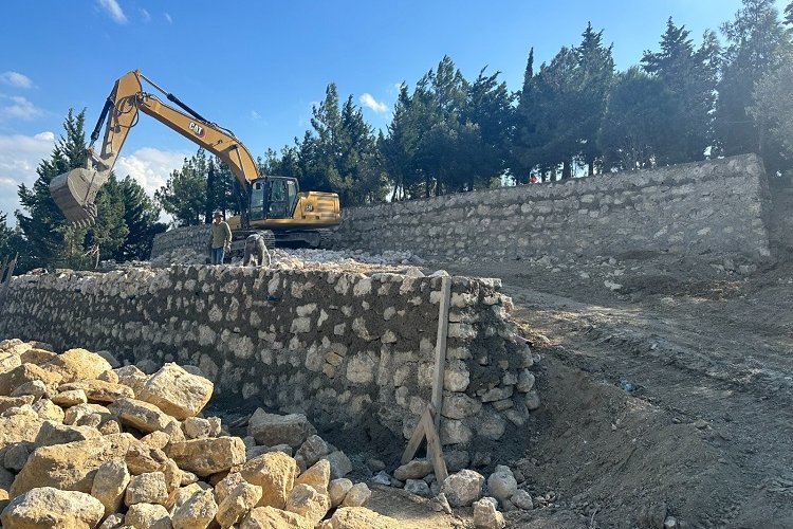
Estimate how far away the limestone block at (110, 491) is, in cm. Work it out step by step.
Opposite edges: (124, 461), (105, 515)
Real size ≈ 36.4 cm
Size in pixels = √((124 - 105)² + (515 - 461)²) = 57 px
Focal length ≈ 530 px
Distance = focal length × real size / size in pixels = 530 × 36.4 / 57 = 338.5 cm
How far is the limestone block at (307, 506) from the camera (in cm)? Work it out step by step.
Opposite edges: (290, 493), (327, 513)
Real size ≈ 28.6 cm
Size in pixels = √((327 - 290)² + (513 - 493)²) = 42 px
Distance = focal length × real size / size in pixels = 530 × 28.6 / 42 = 360.9 cm
